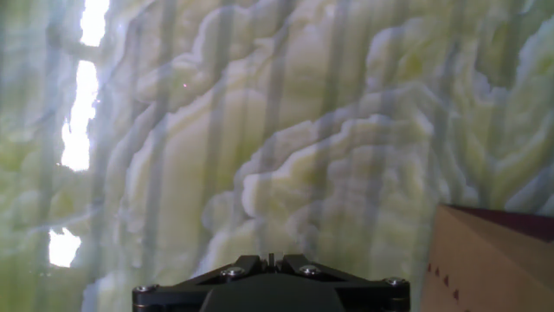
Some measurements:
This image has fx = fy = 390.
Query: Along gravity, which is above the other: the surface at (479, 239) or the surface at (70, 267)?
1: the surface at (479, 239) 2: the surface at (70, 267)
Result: 1
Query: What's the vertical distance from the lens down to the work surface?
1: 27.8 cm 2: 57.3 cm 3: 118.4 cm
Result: 1
